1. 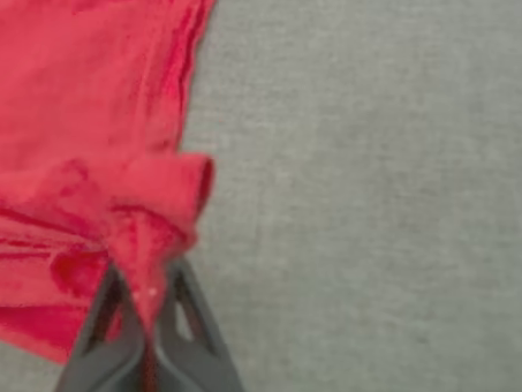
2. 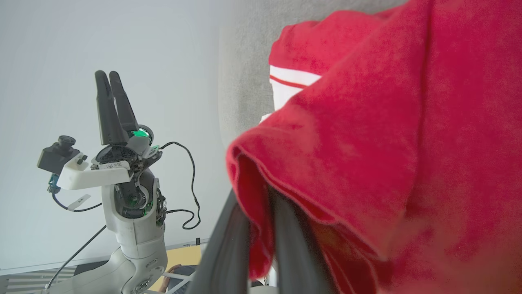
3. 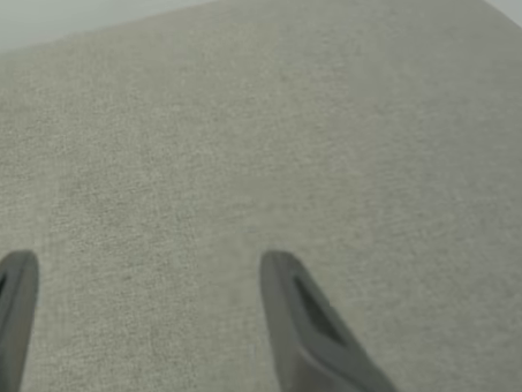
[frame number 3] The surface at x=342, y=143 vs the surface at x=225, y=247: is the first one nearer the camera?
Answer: No.
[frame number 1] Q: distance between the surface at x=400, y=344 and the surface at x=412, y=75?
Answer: 0.101 meters.
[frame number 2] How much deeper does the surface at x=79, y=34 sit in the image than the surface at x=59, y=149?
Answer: 0.288 meters.
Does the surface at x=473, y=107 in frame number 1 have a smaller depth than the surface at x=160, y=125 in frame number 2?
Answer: Yes.
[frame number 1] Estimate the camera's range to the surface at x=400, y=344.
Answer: 0.159 meters.
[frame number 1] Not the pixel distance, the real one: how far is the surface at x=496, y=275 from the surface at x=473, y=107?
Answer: 0.064 meters.
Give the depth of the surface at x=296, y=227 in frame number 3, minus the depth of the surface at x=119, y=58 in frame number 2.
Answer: -0.290 meters.
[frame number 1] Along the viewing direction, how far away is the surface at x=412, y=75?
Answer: 0.217 meters.
